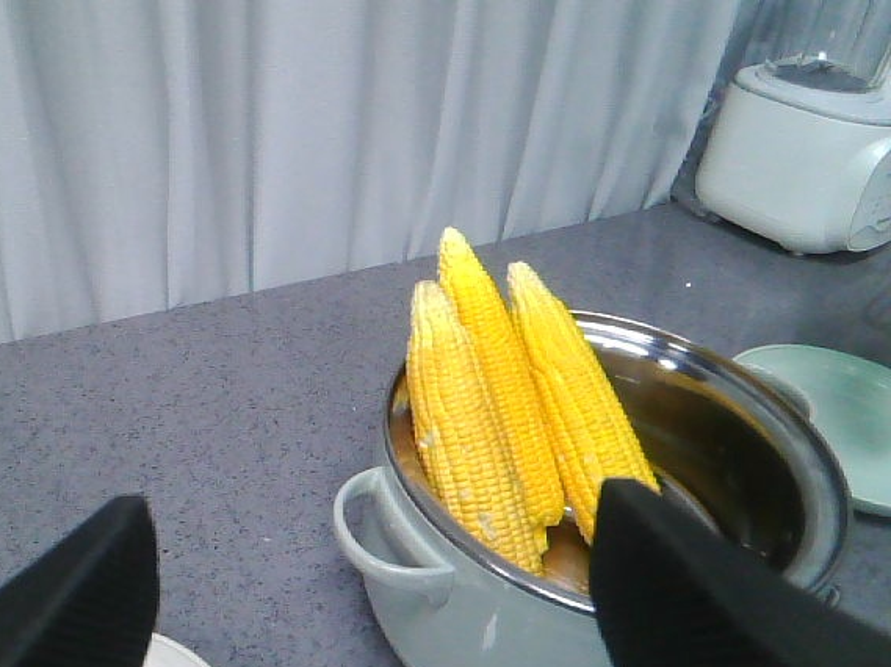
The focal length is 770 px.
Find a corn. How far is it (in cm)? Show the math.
Location: (464, 454)
Opposite edges: (419, 451), (496, 421)
Apparent size = √((496 − 419)² + (451 − 421)²) = 83 px
Actual size ≈ 4.3 cm
Distance from the camera = focal length × actual size ÷ apparent size = 770 × 4.3 ÷ 83 = 39.9 cm
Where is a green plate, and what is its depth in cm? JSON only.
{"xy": [844, 387], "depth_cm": 68.9}
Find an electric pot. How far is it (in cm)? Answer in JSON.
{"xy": [503, 642], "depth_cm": 35.4}
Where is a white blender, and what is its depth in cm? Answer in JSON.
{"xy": [794, 165], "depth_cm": 86.1}
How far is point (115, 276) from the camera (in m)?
0.70
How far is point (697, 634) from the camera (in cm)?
8.8
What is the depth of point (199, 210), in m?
0.69
